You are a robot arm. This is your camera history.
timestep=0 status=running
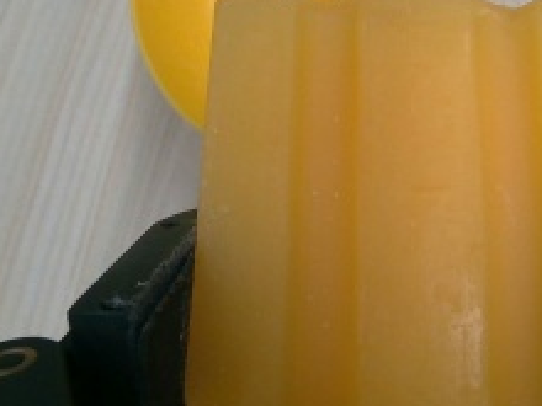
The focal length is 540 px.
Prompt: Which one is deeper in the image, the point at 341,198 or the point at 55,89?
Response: The point at 55,89.

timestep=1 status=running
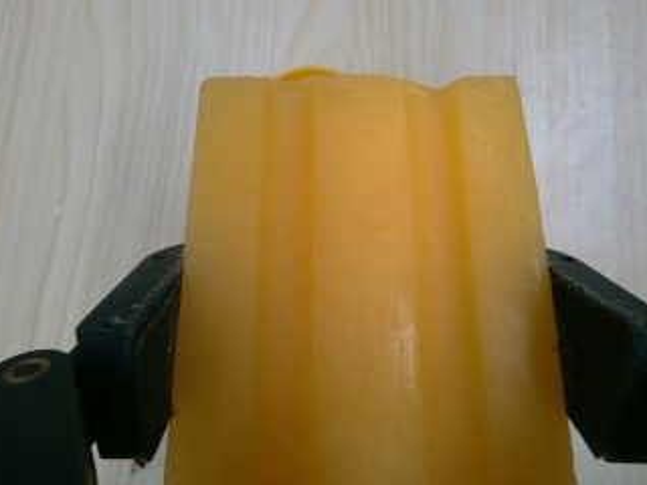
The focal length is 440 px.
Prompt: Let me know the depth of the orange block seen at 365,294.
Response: 7.7 centimetres.

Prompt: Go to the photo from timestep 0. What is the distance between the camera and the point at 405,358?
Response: 7.2 centimetres.

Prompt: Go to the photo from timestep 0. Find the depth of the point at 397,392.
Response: 7.1 centimetres.

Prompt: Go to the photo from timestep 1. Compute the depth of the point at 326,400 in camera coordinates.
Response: 7.4 centimetres.

